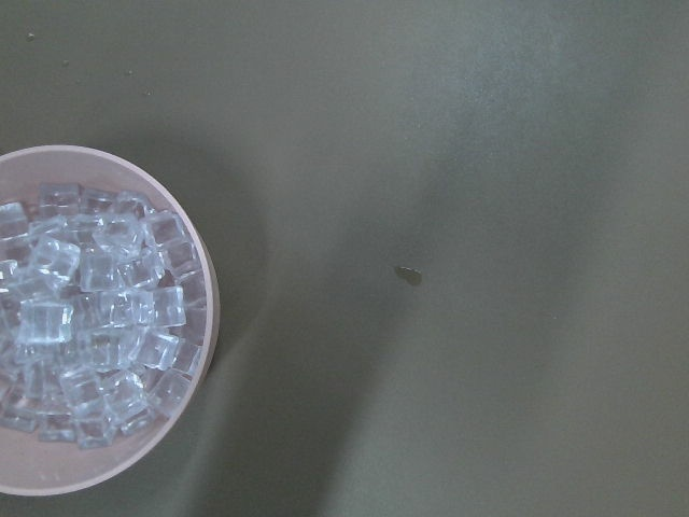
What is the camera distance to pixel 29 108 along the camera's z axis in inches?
16.06

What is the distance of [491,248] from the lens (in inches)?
14.60

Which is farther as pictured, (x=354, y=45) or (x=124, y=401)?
(x=354, y=45)

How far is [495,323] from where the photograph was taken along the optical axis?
36.4 cm

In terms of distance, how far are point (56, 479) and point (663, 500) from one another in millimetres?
396

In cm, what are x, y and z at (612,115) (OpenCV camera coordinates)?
(20.2, -10.7, 37.7)

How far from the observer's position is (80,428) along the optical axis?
32.4cm

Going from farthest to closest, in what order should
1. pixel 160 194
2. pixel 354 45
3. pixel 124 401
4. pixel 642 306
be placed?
pixel 354 45
pixel 642 306
pixel 124 401
pixel 160 194

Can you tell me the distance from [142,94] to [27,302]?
0.19 metres

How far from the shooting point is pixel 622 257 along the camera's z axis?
0.36 metres

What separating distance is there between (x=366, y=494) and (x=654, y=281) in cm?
25.8

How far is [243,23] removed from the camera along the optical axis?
1.329ft

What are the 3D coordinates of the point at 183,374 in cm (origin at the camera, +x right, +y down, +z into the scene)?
(-10.3, 7.5, 31.6)

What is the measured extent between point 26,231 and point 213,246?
12.4 cm

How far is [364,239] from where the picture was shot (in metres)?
0.38

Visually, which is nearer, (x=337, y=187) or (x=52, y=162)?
(x=52, y=162)

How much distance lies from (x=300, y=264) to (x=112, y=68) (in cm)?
22.6

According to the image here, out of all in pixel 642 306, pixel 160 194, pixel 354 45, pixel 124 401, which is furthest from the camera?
pixel 354 45

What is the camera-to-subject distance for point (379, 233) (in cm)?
37.8

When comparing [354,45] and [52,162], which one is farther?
[354,45]

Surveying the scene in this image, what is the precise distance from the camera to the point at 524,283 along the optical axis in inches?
14.42

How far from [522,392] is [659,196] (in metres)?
0.18

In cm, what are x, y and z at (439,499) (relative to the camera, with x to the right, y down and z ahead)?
(6.6, 17.2, 35.2)
